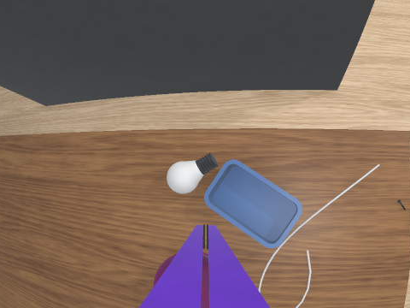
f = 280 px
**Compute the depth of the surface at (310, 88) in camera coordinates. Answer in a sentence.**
The surface at (310, 88) is at a depth of 104 cm.

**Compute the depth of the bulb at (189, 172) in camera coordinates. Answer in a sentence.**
The bulb at (189, 172) is at a depth of 41 cm.

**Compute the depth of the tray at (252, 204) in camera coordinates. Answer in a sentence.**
The tray at (252, 204) is at a depth of 42 cm.

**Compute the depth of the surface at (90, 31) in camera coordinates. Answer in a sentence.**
The surface at (90, 31) is at a depth of 72 cm.

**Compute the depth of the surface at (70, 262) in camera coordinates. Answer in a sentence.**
The surface at (70, 262) is at a depth of 49 cm.

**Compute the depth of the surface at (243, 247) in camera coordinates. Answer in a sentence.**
The surface at (243, 247) is at a depth of 42 cm.

